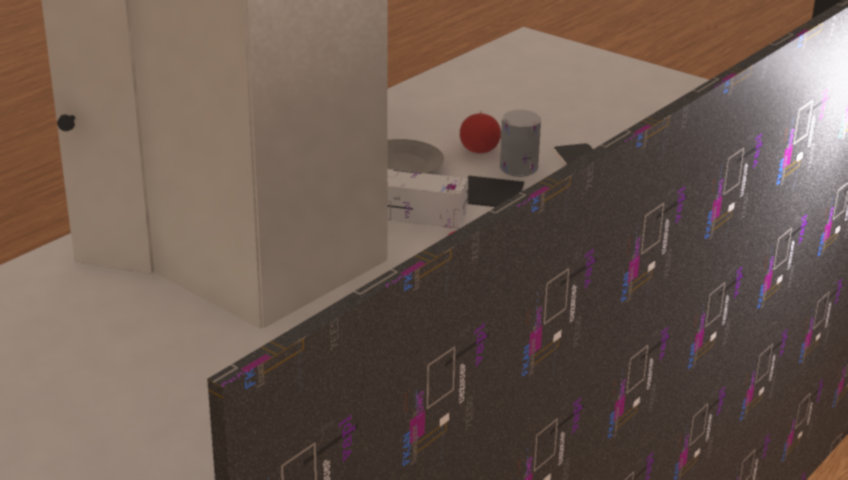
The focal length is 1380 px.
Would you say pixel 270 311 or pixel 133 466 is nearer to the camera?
pixel 133 466

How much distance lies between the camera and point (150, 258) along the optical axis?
2.261 metres

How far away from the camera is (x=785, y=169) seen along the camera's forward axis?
214.3 cm

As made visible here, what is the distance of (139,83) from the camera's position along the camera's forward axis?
6.931ft

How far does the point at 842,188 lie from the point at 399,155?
82.9 centimetres

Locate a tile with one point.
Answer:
(491, 190)

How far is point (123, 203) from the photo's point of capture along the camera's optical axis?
2.221 metres

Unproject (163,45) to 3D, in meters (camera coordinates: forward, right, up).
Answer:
(2.036, -0.385, 0.288)

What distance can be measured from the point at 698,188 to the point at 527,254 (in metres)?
0.422

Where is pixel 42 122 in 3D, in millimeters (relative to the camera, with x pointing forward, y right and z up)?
(4262, -1181, 364)

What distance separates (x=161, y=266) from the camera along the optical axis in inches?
89.01

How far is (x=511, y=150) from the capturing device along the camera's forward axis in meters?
2.586

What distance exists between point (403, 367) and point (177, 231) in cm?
83.9

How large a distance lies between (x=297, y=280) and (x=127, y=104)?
379 millimetres

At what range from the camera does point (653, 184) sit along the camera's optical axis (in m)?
1.789

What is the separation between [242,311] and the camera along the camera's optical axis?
2153 millimetres

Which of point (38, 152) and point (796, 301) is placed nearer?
point (796, 301)

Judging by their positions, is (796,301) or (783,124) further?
(796,301)

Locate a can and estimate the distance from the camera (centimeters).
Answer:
(520, 142), 257.3 centimeters
